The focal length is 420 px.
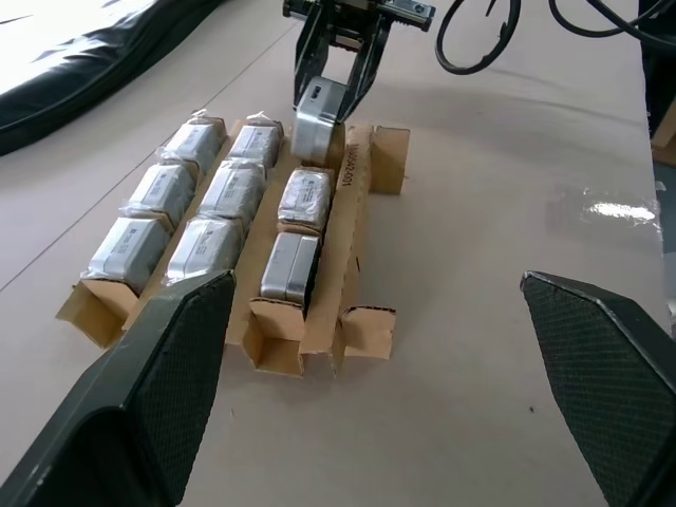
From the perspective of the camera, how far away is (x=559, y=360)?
0.282 ft

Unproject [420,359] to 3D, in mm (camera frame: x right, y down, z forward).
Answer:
(43, 54, 216)

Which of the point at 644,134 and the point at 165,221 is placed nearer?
the point at 165,221

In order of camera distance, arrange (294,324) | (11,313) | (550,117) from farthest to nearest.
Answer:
(550,117), (11,313), (294,324)

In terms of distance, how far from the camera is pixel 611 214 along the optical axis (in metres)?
0.28

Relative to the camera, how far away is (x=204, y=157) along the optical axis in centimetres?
27.5

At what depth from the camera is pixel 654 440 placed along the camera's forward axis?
0.200 feet

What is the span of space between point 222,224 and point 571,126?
0.30 meters

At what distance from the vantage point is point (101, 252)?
21.6 cm

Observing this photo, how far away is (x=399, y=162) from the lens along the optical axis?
28.8 centimetres

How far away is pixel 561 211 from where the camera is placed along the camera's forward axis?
0.941ft

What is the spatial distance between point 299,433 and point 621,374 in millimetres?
155

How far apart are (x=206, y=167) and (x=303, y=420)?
174 millimetres

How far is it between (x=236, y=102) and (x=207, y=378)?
35.6 cm

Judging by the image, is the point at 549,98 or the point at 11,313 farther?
the point at 549,98

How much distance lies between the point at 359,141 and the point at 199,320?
0.752 feet

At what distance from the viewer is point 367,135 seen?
0.29 m

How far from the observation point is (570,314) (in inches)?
3.18

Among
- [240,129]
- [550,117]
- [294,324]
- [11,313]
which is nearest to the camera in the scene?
[294,324]

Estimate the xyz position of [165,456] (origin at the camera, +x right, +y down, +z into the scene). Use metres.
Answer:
(-0.027, 0.032, 0.065)

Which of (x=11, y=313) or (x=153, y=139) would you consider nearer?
(x=11, y=313)

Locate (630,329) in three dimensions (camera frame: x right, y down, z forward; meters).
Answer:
(0.048, 0.012, 0.067)

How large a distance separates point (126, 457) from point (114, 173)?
0.31 meters
